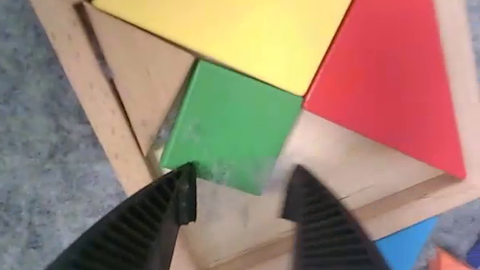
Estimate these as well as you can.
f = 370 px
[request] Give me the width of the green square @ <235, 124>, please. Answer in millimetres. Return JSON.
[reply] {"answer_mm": 37}
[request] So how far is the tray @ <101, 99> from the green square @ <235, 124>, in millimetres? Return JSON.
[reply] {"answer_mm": 42}
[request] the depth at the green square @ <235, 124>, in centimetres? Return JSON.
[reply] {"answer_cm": 12.1}
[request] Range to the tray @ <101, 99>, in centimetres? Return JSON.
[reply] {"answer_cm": 11.2}
